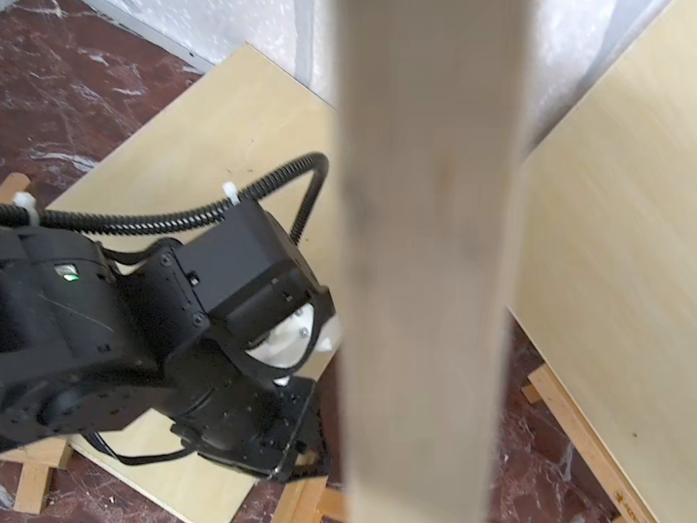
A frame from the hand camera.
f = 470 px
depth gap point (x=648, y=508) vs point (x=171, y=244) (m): 0.145
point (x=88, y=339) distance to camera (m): 0.198
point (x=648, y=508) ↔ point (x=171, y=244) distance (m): 0.476
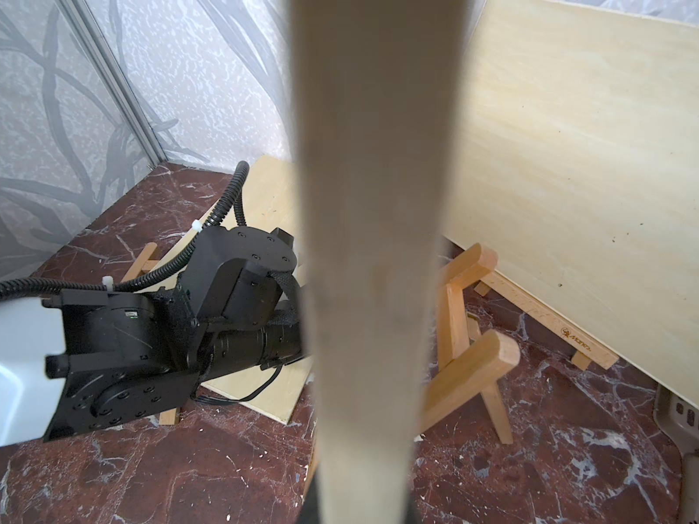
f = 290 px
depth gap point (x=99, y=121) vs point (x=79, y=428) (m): 0.474
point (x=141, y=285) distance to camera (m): 0.233
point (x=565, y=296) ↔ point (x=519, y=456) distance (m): 0.198
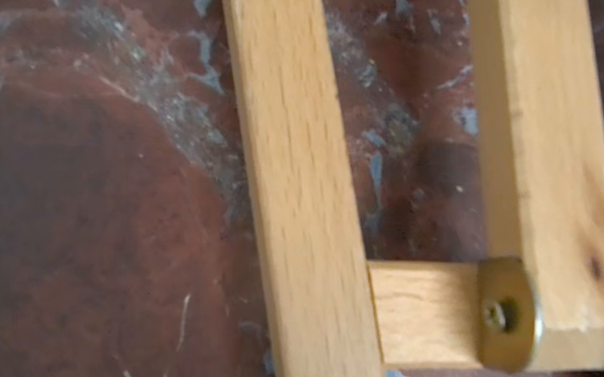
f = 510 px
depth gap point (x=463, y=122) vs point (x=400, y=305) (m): 0.039
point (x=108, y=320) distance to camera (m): 0.104
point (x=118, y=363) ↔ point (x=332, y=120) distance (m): 0.063
